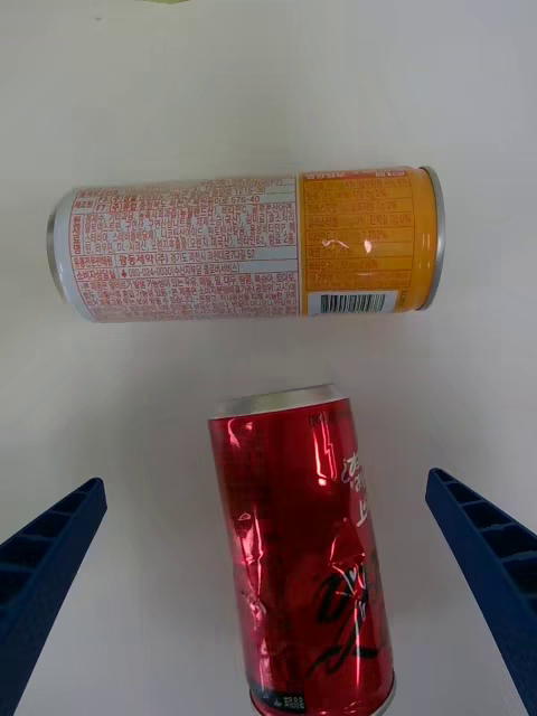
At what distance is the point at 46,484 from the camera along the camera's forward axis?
0.196m

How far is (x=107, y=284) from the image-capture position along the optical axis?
0.493 ft

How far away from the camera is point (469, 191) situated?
0.625 feet

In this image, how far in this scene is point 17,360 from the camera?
0.659 ft

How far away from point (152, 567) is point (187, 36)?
0.245 meters

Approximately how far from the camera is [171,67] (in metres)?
0.206

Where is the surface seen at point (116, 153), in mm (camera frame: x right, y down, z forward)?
(-71, -97, 205)

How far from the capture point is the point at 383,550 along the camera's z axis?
0.599 ft

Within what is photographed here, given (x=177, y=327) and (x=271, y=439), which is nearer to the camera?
(x=271, y=439)

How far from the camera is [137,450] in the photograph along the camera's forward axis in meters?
0.193

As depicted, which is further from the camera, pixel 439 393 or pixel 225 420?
pixel 439 393

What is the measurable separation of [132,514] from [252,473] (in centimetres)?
8.2

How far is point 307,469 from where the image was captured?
137 millimetres

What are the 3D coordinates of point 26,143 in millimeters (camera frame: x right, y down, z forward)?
(-116, -103, 208)

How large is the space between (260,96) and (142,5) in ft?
0.249

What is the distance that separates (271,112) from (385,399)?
14.0 centimetres

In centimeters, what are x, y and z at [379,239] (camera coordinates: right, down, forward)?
(3.6, -3.8, 13.9)

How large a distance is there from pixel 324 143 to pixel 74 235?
0.118m

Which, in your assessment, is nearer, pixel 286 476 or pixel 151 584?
pixel 286 476

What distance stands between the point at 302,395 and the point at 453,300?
0.297 feet

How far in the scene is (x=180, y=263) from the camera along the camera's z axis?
0.477 feet
